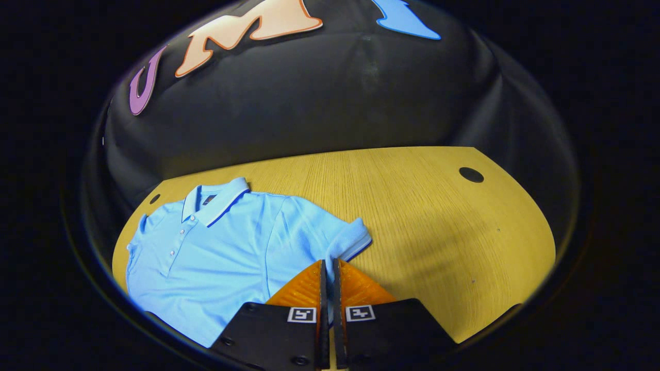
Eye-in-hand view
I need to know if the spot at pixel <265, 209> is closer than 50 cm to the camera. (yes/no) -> yes
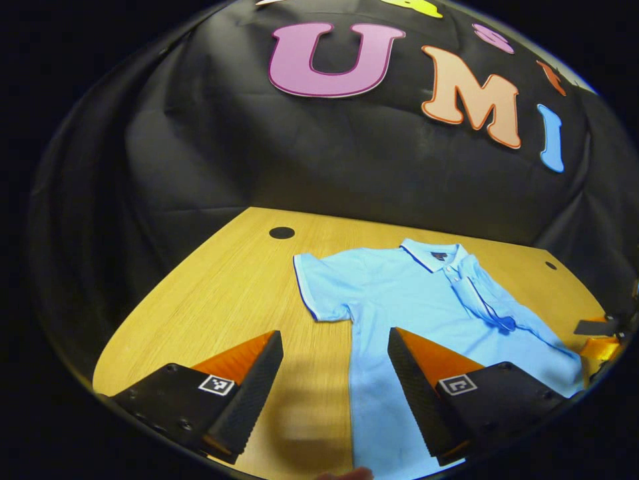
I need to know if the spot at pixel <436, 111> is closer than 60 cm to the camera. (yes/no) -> yes
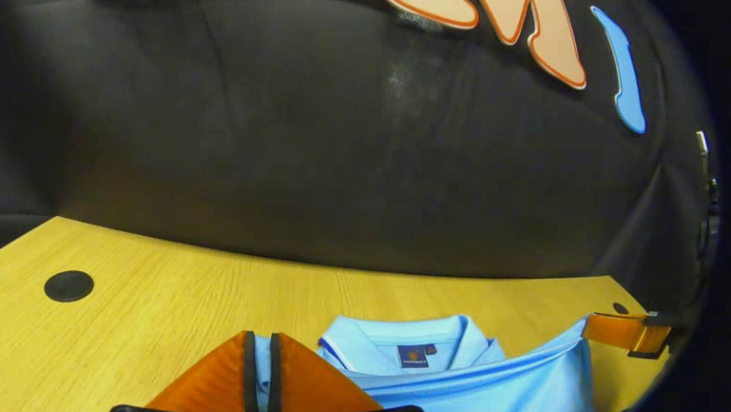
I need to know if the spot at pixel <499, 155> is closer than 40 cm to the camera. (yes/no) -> yes
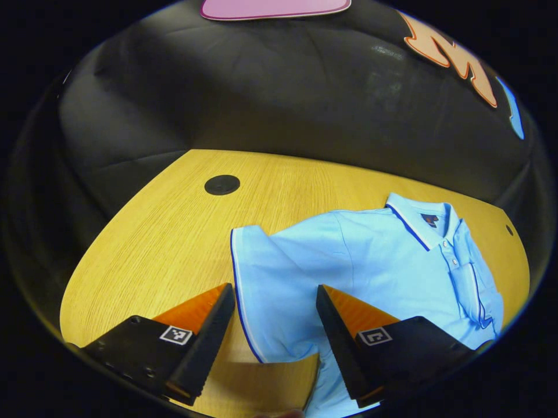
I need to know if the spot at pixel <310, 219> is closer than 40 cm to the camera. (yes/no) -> yes
